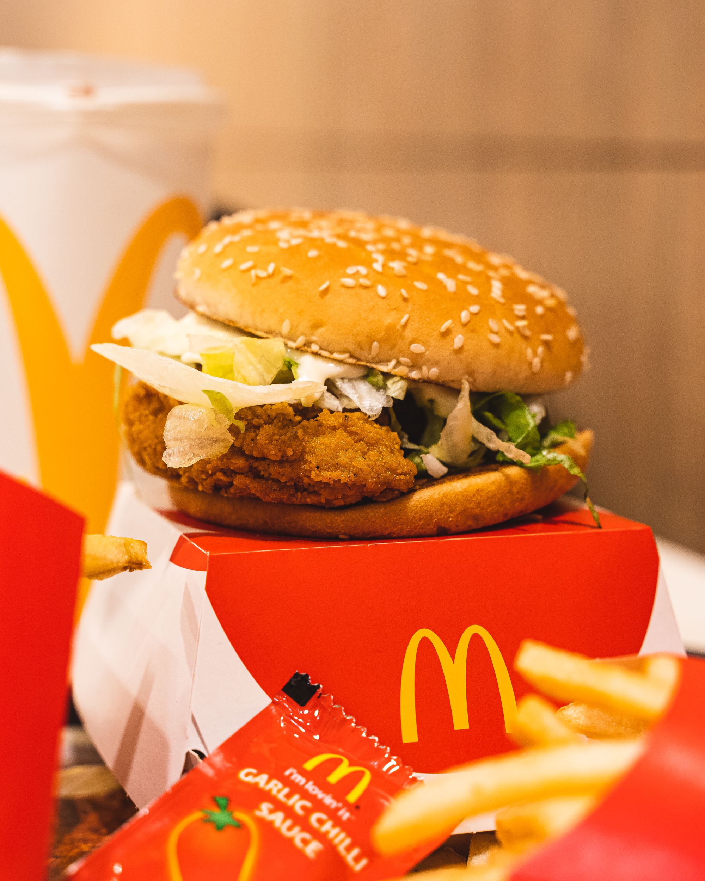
**Estimate the physical length of the sesame seed bun top at pixel (384, 297) from the picture. Report lengths in cm. A rough figure will do.**
10 centimetres

**Looking at this photo, is the red mcdonald's box at pixel (351, 629) or the french fry at pixel (501, 788) farther from where the picture was taken?**
the red mcdonald's box

**Does the french fry at pixel (501, 788) measure less than 2 centimetres from side to side? Answer yes or no.**
yes

**The length of the red mcdonald's box at pixel (351, 629) is what, in cm? A rough figure will do.**
14 centimetres

